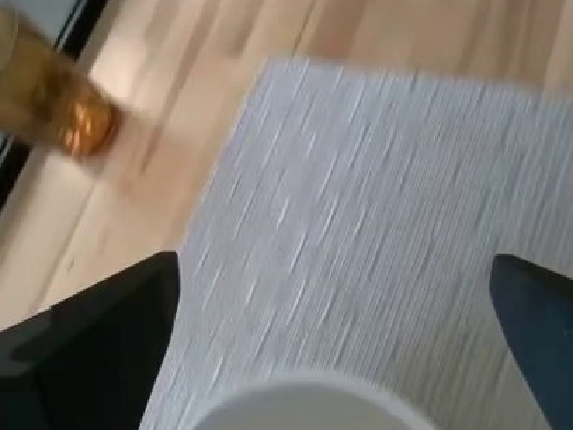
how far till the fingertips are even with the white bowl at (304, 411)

9 cm.

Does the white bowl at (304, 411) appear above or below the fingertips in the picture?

In the picture, the white bowl at (304, 411) is below the fingertips.

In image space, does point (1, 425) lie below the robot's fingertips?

Yes.

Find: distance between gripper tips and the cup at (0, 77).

The fingertips are 32 cm from the cup at (0, 77).

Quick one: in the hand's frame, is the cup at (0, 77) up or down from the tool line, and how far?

The TCP, moving up or down in the gripper's frame to center on the cup at (0, 77), needs to go 3 cm up.

